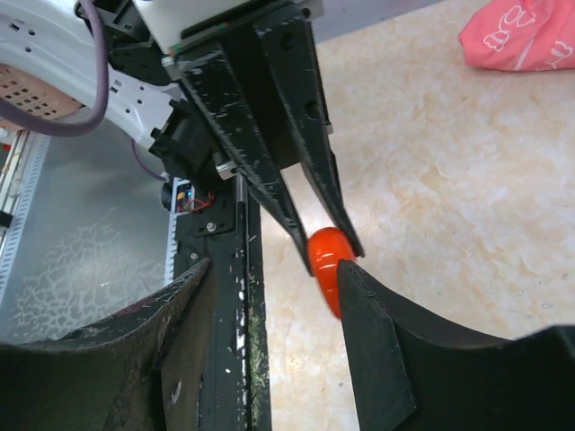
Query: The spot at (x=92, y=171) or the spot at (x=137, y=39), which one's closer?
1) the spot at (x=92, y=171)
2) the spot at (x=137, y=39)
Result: 2
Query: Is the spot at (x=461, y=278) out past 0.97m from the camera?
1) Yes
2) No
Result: 2
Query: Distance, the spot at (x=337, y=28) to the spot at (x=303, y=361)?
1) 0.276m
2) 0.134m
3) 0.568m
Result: 3
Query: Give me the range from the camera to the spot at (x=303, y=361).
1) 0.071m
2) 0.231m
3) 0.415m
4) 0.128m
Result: 3
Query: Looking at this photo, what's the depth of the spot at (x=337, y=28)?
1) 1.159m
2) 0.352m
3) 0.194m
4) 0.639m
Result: 4
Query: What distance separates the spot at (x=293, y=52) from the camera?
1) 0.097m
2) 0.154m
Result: 2
